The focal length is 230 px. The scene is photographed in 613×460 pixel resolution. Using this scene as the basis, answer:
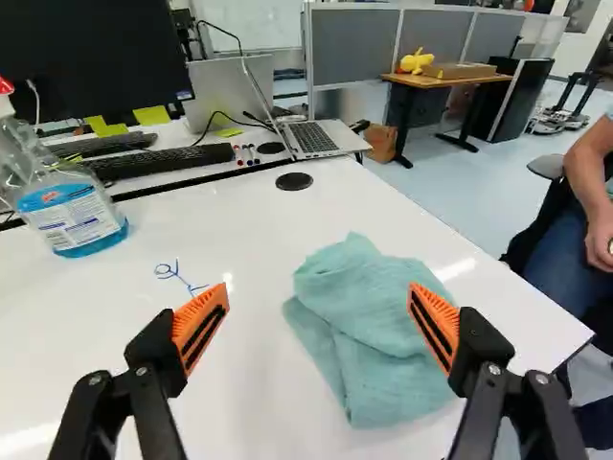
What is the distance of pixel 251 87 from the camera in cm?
77.0

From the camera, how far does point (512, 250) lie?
2.597 ft

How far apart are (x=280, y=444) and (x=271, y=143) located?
71.5cm

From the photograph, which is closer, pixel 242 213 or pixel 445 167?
pixel 242 213

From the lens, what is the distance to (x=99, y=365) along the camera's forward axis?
24.1 centimetres

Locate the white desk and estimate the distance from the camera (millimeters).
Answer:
(239, 225), 425 millimeters

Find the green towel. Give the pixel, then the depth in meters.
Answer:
(369, 326), 0.237 meters

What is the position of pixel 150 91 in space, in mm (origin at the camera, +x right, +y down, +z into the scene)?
(-398, -358, 549)

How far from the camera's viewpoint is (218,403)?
0.710 ft

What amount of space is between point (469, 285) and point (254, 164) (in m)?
0.538

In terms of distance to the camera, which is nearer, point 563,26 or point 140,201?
point 140,201

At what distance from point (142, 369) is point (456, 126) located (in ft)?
12.203

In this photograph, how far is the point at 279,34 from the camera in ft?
12.410

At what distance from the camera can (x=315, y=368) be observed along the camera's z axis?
239mm

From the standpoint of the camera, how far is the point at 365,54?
2.008 metres

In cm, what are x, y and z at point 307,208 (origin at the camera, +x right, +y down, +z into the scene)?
(-1.3, -6.1, 45.9)

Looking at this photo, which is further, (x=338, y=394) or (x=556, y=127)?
(x=556, y=127)

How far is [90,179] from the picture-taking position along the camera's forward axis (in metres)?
0.344

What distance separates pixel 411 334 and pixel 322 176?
1.384 feet
